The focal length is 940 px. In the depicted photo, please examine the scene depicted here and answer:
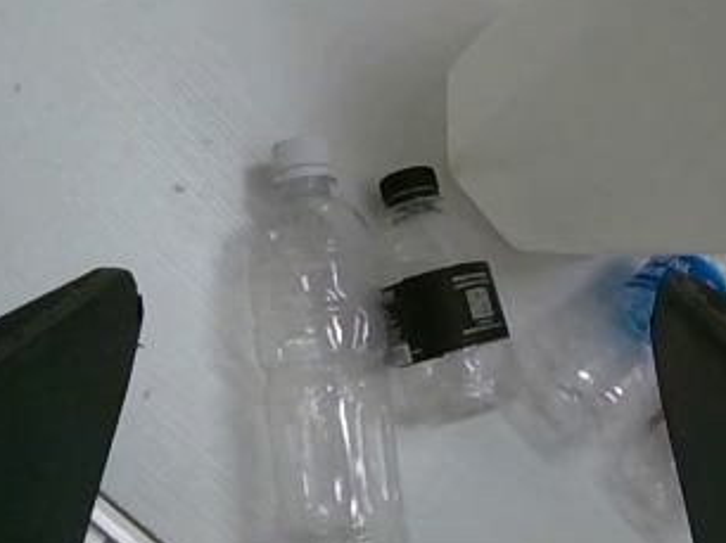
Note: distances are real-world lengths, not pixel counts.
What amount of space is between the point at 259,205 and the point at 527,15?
0.173 metres

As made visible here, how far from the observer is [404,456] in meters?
0.518

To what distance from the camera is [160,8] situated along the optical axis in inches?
19.45

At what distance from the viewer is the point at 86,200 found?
470mm

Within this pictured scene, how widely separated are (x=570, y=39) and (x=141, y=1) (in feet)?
0.770

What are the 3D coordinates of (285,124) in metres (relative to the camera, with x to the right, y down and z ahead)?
(-0.042, -0.081, 0.513)

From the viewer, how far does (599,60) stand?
374 millimetres

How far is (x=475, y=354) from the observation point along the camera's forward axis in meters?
0.473

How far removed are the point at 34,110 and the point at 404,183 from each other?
0.191 meters

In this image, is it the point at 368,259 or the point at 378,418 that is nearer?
the point at 378,418

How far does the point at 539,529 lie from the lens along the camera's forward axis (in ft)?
1.780

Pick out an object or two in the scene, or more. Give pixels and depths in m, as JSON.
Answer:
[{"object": "short black-capped bottle", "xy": [447, 316], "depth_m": 0.471}]

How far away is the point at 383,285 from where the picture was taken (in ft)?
1.608

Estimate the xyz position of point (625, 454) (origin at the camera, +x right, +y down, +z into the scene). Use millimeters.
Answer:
(160, 111, 570)

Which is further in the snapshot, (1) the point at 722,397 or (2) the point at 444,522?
(2) the point at 444,522

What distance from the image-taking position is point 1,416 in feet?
0.362

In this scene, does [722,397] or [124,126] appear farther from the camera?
[124,126]

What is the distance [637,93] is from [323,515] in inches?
9.24
